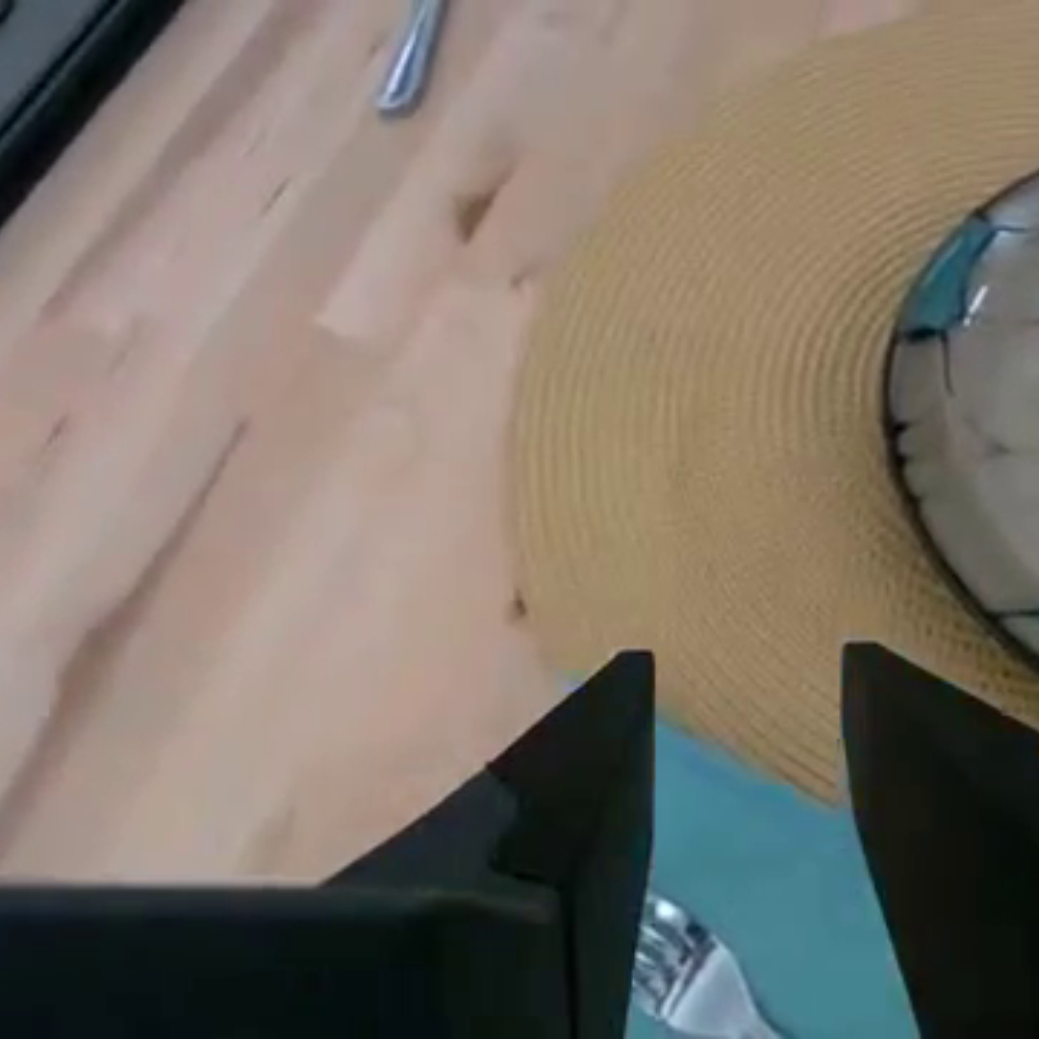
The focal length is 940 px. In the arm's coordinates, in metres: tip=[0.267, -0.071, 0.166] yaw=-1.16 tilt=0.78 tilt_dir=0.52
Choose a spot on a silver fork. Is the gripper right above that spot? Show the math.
Silver fork: at (691, 991)
Going straight down, the gripper lands at: (767, 840)
Offset right in the image ≈ -0.023 m
Offset up in the image ≈ -0.037 m
Image right, in the arm's axes = (cos(yaw), sin(yaw)) = (cos(-1.16), sin(-1.16)) = (0.399, -0.917)
Image up, in the arm's axes = (-sin(yaw), cos(yaw)) = (0.917, 0.399)
Move = offset right × image right + offset up × image up = -0.023 × (0.399, -0.917) + (-0.037) × (0.917, 0.399) = (-0.043, 0.006) m
Goal = tip + move = (0.267, -0.071) + (-0.043, 0.006) = (0.224, -0.065) m
Length of the move = √((-0.043)² + 0.006²) = 0.043 m
Lined up (within 0.02 m)? 0.043 ≥ 0.02, so no
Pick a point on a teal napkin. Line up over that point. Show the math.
Teal napkin: at (760, 867)
Going straight down, the gripper lands at: (767, 840)
Offset right in the image ≈ -0.003 m
Offset up in the image ≈ -0.006 m
Image right, in the arm's axes = (cos(yaw), sin(yaw)) = (cos(-1.16), sin(-1.16)) = (0.399, -0.917)
Image up, in the arm's axes = (-sin(yaw), cos(yaw)) = (0.917, 0.399)
Move = offset right × image right + offset up × image up = -0.003 × (0.399, -0.917) + (-0.006) × (0.917, 0.399) = (-0.007, 0.000) m
Goal = tip + move = (0.267, -0.071) + (-0.007, 0.000) = (0.260, -0.071) m
Length of the move = √((-0.007)² + 0.000²) = 0.007 m
Already lined up (within 0.02 m)? 0.007 < 0.02, so yes
